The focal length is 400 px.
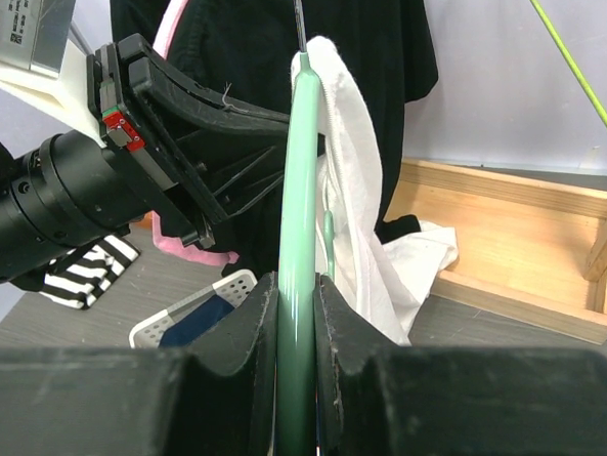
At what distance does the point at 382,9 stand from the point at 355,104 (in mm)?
392

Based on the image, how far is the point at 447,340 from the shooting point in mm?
577

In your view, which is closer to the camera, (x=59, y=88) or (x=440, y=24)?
(x=59, y=88)

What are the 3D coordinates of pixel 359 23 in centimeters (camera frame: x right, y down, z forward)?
(7.0, -25.6, 50.3)

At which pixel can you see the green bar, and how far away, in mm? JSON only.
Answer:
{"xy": [297, 188], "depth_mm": 142}

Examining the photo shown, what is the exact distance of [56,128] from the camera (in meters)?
0.905

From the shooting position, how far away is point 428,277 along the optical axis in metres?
0.573

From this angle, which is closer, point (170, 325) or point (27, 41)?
point (27, 41)

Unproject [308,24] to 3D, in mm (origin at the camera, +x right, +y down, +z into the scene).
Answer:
(6, -226, 446)

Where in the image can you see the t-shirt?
(353, 167)

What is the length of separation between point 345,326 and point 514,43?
690 mm

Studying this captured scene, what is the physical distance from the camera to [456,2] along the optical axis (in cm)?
60.7

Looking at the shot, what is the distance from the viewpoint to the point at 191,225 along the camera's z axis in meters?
0.221

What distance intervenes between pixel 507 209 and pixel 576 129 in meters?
0.182

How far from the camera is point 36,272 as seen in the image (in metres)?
0.229

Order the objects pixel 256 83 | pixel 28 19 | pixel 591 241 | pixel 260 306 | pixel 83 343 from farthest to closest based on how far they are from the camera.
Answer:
pixel 83 343 → pixel 591 241 → pixel 256 83 → pixel 28 19 → pixel 260 306

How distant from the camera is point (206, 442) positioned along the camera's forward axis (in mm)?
48

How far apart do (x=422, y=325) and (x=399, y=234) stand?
15.0cm

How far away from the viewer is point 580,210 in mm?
651
